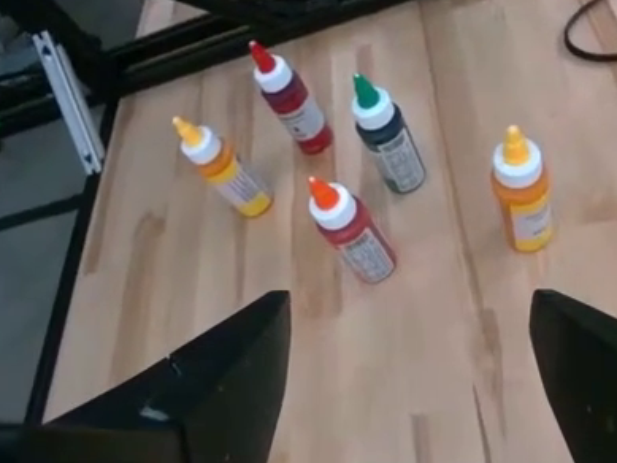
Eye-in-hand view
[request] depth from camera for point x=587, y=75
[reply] approximately 39.7 cm
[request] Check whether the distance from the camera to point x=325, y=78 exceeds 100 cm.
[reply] no
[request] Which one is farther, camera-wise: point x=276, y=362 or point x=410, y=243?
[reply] point x=410, y=243
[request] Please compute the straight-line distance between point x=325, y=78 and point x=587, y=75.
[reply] approximately 24.8 cm
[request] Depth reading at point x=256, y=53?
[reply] approximately 40.3 cm
